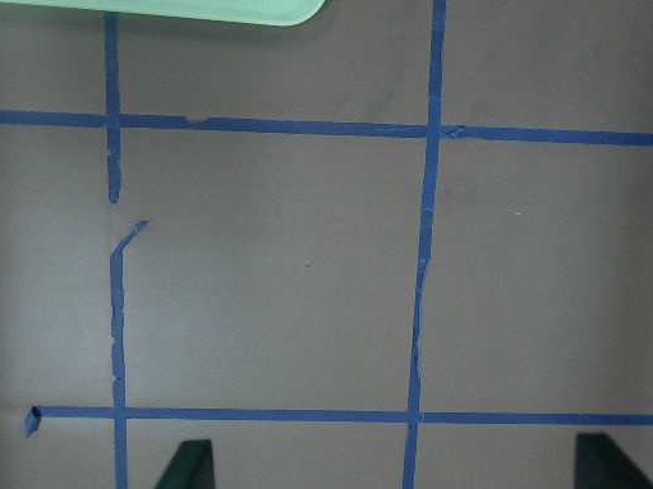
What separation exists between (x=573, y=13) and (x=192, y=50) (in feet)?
0.944

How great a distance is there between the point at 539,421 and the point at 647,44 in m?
0.316

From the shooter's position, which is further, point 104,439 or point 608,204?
point 104,439

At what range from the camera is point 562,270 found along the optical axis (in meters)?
0.476

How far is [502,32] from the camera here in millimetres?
442

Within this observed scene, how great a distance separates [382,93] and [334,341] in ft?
0.657

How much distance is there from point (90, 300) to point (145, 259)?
55mm

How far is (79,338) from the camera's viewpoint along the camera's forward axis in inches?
18.96

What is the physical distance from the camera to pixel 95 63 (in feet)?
1.457

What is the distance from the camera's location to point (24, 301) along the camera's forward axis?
476 mm

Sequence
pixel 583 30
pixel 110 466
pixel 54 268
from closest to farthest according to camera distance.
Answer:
pixel 583 30, pixel 54 268, pixel 110 466

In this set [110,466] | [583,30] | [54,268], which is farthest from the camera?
[110,466]

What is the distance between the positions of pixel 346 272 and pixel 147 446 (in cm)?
22.1

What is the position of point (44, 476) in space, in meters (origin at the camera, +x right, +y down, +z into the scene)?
(-0.235, 0.194, 0.502)

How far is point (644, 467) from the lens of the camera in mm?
508

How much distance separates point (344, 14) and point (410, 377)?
29.1 cm

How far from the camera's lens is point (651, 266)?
1.561 feet

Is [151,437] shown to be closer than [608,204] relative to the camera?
No

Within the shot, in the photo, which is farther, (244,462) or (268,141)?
(244,462)

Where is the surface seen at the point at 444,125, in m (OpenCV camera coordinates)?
(0.091, -0.092, 0.454)

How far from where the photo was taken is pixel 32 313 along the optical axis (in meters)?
0.478

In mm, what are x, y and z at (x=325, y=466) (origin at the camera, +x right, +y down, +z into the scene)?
(-1, 188, 504)

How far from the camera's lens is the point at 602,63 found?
0.447 meters
